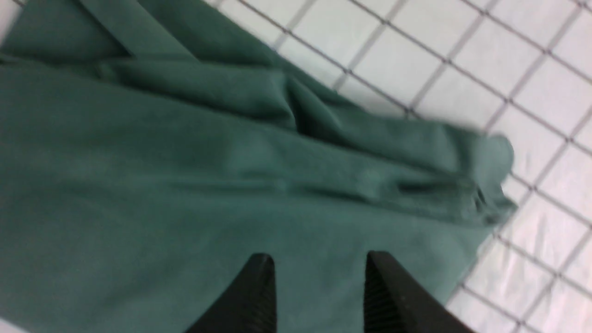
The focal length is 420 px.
Tell me if the cloth at 185,161 is nearer to the camera than 40 cm. Reply YES or NO. Answer: YES
How far is the cloth at 185,161 from point 139,21? No need to be exact. Answer: ~9 cm
Taking 10 cm as the threshold, is point 114,174 beyond it from the camera? Reply YES or NO. Answer: YES
Point 548,282: less than 60 cm from camera? Reply YES or NO. Answer: YES
Quick check: how far is point 119,237 from point 139,138? No need to be exact. Answer: ~5 cm
What's the distance from my viewpoint to point 139,138? No need to be exact. Answer: ~23 cm
